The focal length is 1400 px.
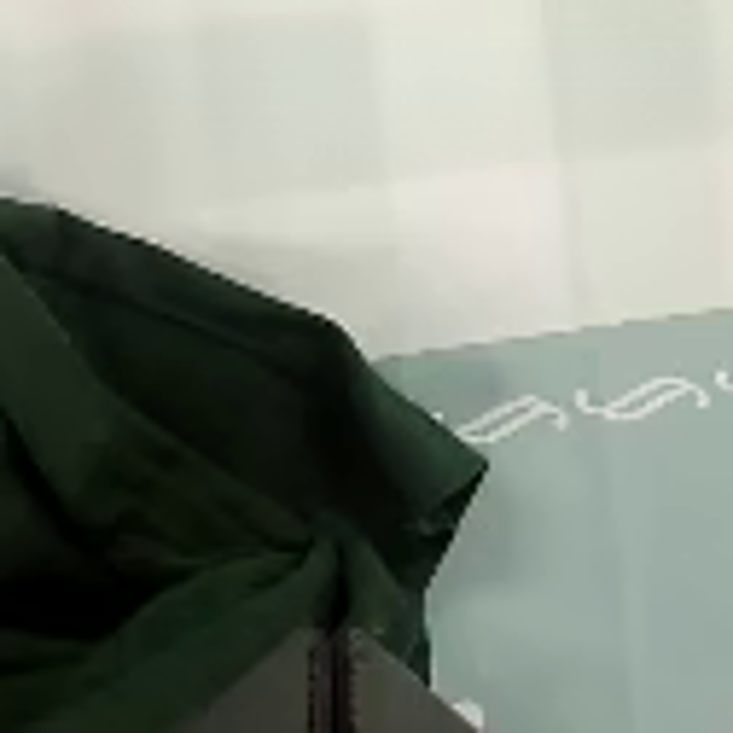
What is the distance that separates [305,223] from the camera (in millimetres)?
326

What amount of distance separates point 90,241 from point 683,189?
140 mm

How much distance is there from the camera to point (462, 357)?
33.2 centimetres

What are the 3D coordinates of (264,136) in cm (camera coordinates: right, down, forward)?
(-2.3, -5.2, 32.3)

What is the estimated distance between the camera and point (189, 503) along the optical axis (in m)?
0.31

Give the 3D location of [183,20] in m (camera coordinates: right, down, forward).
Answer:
(-0.041, -0.078, 0.320)

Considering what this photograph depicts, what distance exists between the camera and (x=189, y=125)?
32.1 cm

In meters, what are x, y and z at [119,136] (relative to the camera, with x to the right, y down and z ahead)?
(-0.056, -0.052, 0.319)

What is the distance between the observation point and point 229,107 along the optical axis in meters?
0.32

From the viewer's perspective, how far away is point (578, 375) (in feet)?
1.11

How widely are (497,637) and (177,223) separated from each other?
0.409 feet

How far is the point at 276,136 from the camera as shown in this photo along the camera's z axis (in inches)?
12.75

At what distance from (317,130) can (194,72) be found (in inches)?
1.20

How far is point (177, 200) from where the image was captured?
32.1cm

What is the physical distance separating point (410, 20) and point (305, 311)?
0.07 m

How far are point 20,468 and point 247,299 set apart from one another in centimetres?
6.3

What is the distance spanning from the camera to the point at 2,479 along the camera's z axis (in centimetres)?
30.3

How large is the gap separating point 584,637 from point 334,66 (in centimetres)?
14.9
